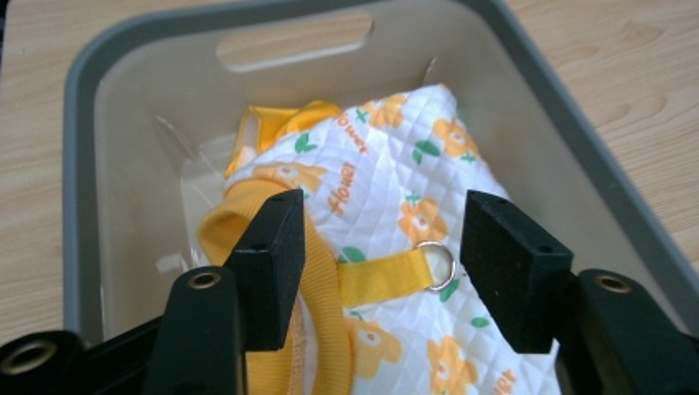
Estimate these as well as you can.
Please report the distance between the lens and the garment seen at (388,165). Report lengths in millimeters. Format: JSON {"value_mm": 192}
what depth is the point at (365,41) at
Report lengths in millimeters. Format: JSON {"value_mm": 200}
What's the range from the camera to the point at (149,336), in millimeters? Format: JSON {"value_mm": 65}
Measured from the camera, is the point at (609,76) farther than the point at (493,275)? Format: JSON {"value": true}
Determine whether the point at (15,129) is located at a distance greater than 600 mm from the camera. Format: JSON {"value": false}
Which lies at a shorter distance from the camera: the point at (319,201) or the point at (188,176)? Format: JSON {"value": "point at (319,201)"}
I want to know how far the point at (319,201) is from the garment seen at (388,165). Report lengths in millimeters. Format: JSON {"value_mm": 54}
